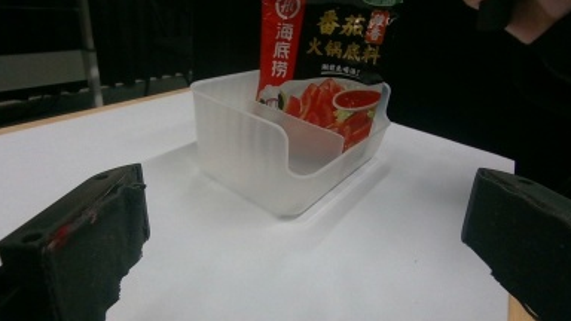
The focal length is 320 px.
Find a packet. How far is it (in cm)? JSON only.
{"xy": [326, 26], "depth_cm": 33.7}
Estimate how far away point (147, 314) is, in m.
0.203
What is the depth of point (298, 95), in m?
0.372
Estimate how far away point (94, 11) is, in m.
2.049
